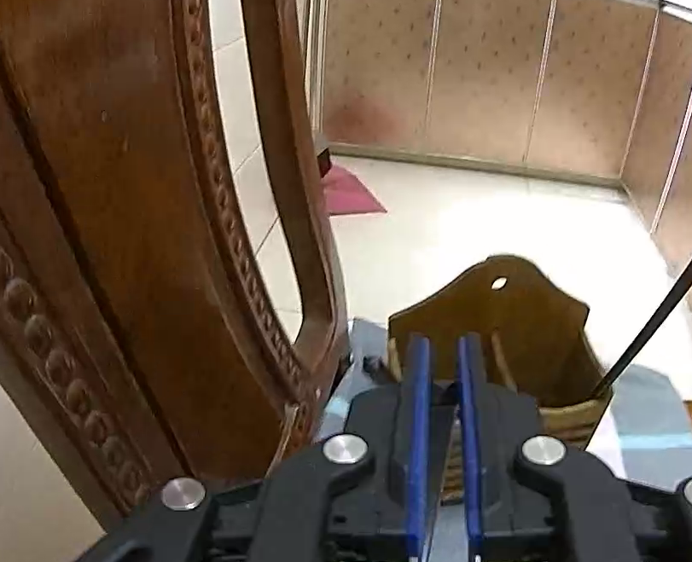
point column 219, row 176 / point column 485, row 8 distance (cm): 155.5
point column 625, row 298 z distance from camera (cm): 124.6
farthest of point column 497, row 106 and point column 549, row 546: point column 497, row 106
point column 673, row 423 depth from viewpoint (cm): 40.8
